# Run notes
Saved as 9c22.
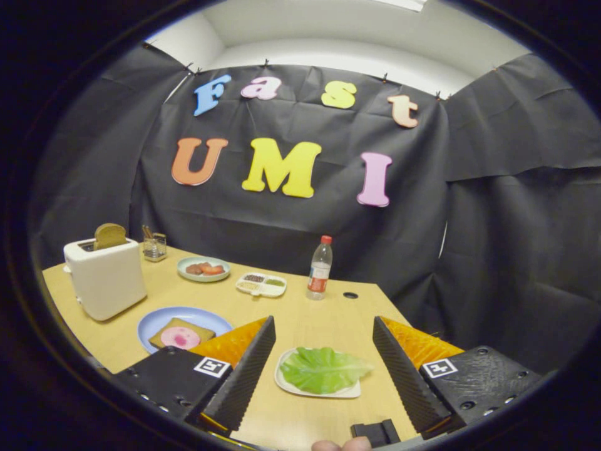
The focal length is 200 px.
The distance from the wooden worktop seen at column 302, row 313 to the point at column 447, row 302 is 68.8 cm.
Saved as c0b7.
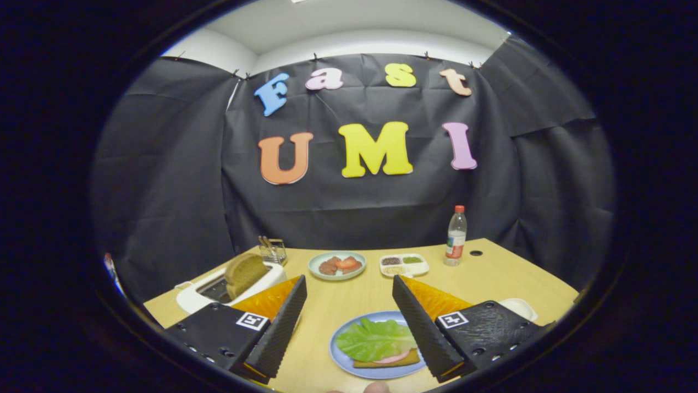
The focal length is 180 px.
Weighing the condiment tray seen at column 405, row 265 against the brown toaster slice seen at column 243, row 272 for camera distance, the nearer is the brown toaster slice.
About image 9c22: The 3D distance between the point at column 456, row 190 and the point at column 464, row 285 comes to 52.9 cm.
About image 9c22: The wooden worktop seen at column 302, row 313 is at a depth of 51.7 cm.
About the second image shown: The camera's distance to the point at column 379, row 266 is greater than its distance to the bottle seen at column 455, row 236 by 7.5 cm.
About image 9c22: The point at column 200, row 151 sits 95.2 cm from the camera.
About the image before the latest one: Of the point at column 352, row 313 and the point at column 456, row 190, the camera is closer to the point at column 352, row 313.
